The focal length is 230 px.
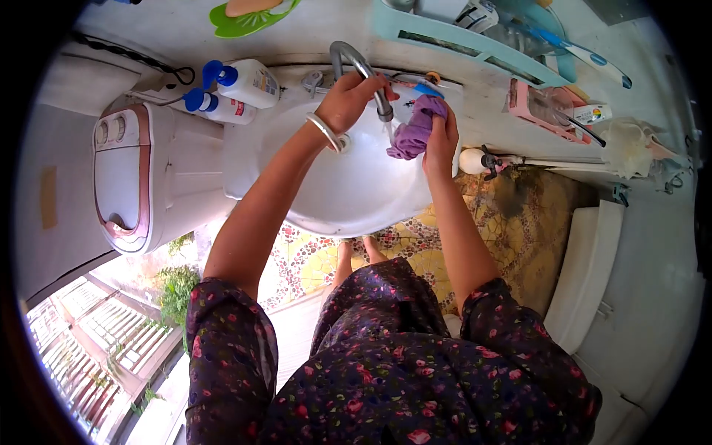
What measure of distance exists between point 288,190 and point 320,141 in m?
0.068

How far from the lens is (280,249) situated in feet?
4.315

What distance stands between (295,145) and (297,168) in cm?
2.6

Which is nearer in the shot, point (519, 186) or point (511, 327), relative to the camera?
point (511, 327)

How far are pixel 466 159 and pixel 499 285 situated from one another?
106.3 cm

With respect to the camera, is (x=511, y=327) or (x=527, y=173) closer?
(x=511, y=327)

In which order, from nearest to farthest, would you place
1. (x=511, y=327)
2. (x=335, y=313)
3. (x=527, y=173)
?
(x=511, y=327) → (x=335, y=313) → (x=527, y=173)

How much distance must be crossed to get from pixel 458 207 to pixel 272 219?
0.926ft

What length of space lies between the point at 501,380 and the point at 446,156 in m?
0.330

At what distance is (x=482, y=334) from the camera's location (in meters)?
0.260

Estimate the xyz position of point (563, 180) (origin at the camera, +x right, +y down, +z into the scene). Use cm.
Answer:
(173.4, -35.6, 140.4)

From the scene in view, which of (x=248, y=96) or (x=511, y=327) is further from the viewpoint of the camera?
(x=248, y=96)

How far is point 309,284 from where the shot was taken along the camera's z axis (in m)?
1.396

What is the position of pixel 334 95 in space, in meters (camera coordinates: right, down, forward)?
(-0.035, -0.147, 0.238)

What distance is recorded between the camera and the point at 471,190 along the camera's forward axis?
1372mm

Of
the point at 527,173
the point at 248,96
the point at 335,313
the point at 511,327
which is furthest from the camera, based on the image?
the point at 527,173

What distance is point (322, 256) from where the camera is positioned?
1365mm

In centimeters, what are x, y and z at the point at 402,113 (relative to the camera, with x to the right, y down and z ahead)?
(8.9, -25.1, 48.5)

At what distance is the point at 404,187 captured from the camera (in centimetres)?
56.7

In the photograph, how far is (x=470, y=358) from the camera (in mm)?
208

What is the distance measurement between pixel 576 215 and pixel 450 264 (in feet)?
6.669

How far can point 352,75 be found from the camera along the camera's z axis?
24.4cm

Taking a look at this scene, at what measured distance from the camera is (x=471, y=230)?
0.349m
